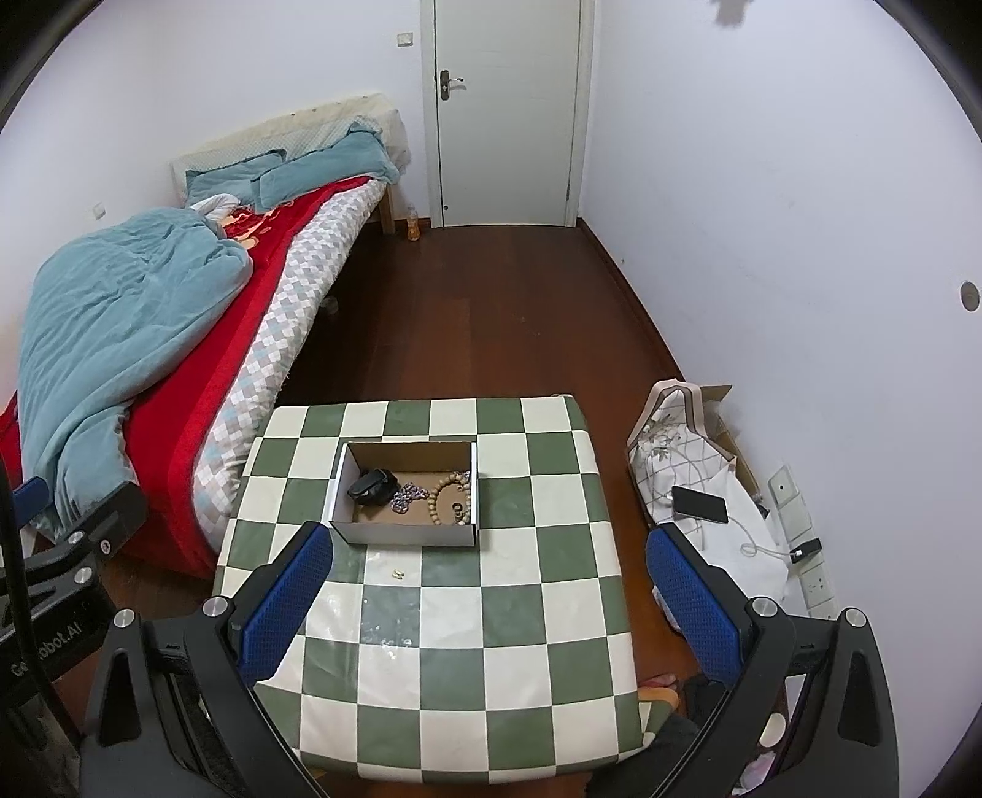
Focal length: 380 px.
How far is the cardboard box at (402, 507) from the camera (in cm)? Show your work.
Actual size ≈ 13.9 cm
Endpoints: (402, 442), (402, 545)
Size in pixels = 545 - 442 = 103 px
Depth = focal length × actual size / size in pixels = 380 × 13.9 / 103 = 51.3 cm
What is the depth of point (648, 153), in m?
1.184
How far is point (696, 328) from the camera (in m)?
1.112
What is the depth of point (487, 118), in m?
1.667
